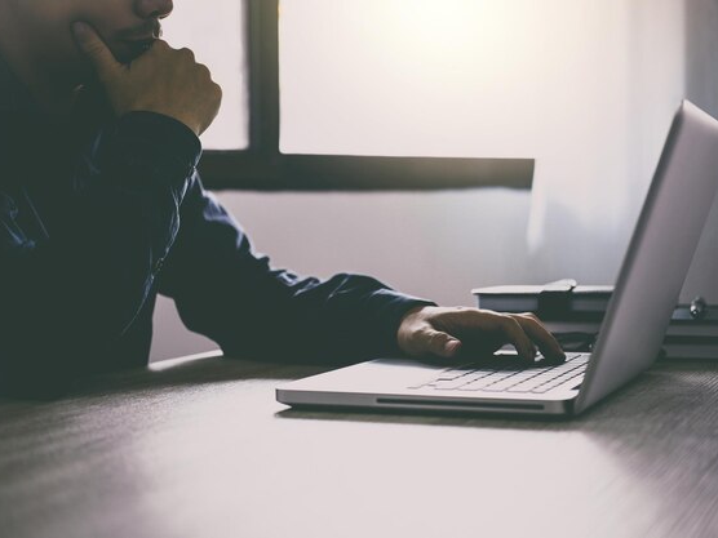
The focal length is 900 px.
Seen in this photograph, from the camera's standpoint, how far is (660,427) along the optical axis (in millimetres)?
714

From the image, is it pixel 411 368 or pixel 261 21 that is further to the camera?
pixel 261 21

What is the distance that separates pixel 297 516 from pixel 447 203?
6.09 feet

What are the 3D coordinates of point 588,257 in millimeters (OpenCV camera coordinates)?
(579, -29, 2262)

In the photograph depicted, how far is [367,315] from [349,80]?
1159 mm

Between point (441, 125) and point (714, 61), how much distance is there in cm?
68

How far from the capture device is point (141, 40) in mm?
1183

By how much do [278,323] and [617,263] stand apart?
4.04 ft

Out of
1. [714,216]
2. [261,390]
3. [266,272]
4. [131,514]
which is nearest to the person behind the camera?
[131,514]

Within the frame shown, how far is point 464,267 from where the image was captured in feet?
7.55

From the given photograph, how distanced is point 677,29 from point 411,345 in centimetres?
150

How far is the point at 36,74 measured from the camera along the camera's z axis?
3.71 ft

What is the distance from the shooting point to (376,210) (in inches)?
88.8

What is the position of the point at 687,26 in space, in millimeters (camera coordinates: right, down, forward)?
(802, -593, 2183)

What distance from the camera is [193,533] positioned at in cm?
45

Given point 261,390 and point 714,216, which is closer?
point 261,390

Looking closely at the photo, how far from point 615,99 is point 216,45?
39.0 inches

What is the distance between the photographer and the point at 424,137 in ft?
7.39

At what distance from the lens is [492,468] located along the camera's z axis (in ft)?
1.89

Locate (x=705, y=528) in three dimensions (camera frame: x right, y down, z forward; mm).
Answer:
(176, 131, 453)

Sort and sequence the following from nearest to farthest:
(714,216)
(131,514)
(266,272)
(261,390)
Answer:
(131,514) < (261,390) < (266,272) < (714,216)

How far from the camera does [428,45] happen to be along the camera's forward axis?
2254mm

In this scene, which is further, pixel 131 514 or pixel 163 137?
pixel 163 137
